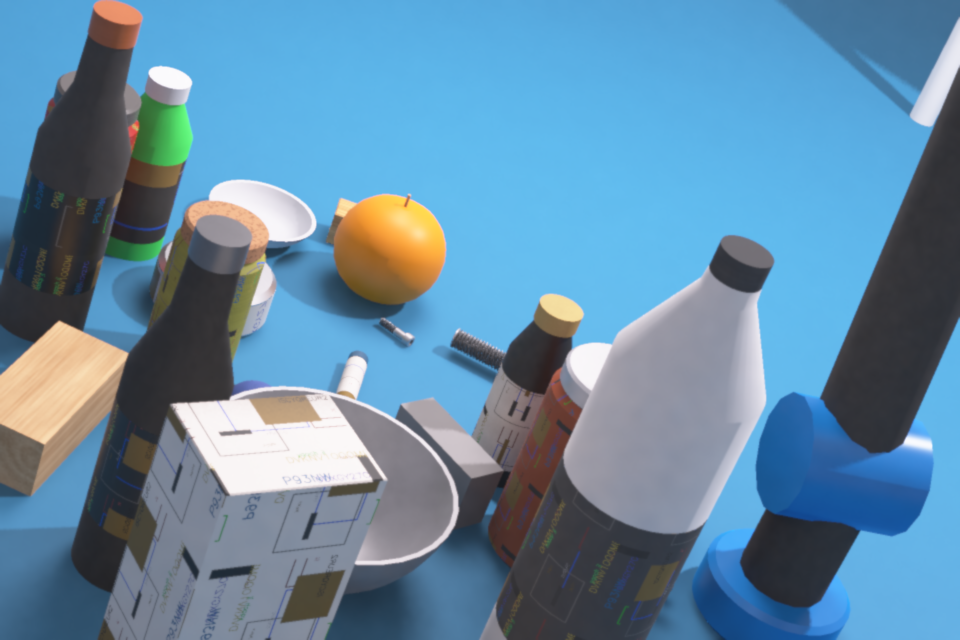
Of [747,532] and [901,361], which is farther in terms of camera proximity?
[747,532]

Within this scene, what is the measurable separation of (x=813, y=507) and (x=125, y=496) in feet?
1.38

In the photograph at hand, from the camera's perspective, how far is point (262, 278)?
1.33 meters

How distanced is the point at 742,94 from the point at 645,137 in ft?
0.73

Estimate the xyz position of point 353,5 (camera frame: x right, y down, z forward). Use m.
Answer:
(-0.125, -0.311, 1.870)

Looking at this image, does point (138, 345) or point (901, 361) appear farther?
point (901, 361)

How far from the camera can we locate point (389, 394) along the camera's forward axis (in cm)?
132.7

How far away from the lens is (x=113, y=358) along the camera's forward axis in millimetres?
1184

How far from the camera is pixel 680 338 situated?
981 millimetres

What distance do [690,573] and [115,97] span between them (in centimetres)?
49.0

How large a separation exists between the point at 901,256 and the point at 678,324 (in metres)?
0.20

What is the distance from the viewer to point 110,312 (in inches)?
51.03

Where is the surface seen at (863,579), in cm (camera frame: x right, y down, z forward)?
(27.1, 18.3, 133.3)

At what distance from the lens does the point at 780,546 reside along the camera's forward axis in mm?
1199

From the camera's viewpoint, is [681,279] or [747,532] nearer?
[747,532]

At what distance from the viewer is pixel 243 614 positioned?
95.0cm

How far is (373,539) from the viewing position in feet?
3.85
